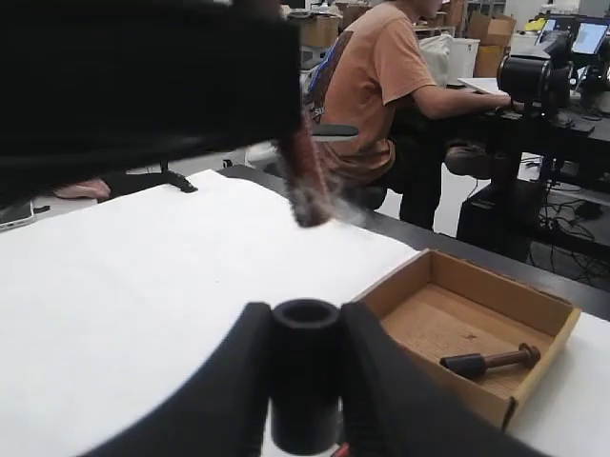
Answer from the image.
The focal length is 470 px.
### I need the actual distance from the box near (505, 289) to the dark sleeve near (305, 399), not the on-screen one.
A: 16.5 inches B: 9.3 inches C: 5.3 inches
A: 16.5 inches

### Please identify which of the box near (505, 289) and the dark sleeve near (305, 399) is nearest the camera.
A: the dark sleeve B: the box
A: the dark sleeve

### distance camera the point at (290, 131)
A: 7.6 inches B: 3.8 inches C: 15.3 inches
B: 3.8 inches

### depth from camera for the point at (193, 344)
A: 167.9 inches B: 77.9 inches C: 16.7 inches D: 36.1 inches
C: 16.7 inches

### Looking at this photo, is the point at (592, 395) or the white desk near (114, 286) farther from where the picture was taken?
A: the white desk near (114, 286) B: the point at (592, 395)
A: the white desk near (114, 286)

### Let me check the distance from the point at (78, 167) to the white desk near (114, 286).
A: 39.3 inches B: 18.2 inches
B: 18.2 inches

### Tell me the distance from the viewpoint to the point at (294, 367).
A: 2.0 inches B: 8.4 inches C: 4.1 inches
C: 4.1 inches

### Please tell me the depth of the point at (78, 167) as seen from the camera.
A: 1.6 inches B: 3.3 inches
B: 3.3 inches

